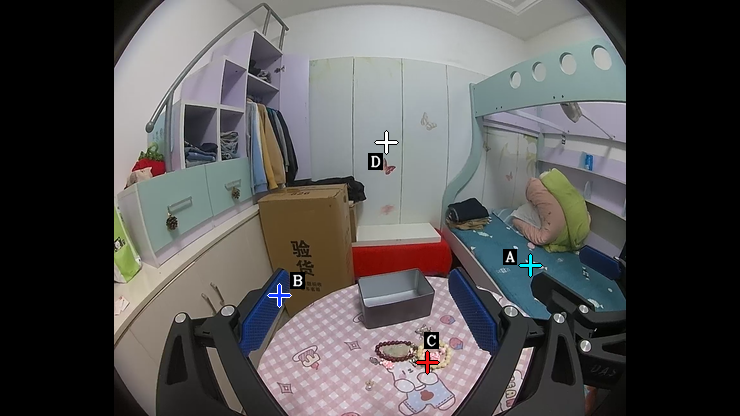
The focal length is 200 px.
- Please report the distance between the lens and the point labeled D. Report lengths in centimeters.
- 154.3 cm
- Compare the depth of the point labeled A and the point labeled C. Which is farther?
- the point labeled A
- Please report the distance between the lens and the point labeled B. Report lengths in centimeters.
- 9.2 cm
